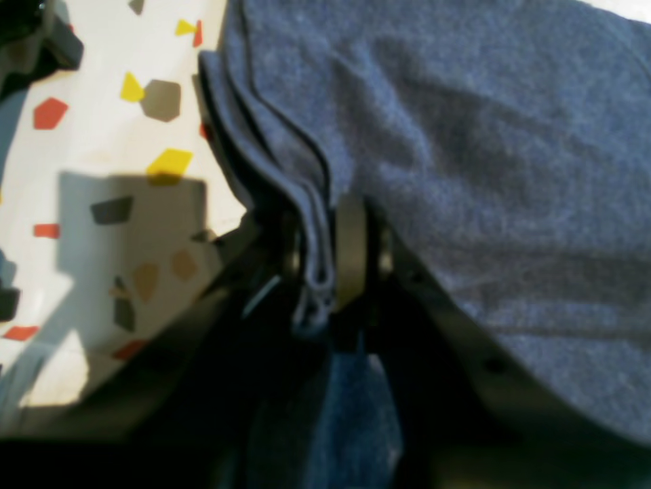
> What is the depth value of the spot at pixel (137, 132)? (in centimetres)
12 centimetres
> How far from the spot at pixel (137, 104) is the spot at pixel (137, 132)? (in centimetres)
1 centimetre
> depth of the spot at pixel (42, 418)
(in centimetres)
11 centimetres
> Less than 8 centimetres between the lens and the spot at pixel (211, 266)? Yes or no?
no
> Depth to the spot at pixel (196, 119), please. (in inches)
5 inches
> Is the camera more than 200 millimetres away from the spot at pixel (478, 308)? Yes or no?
no
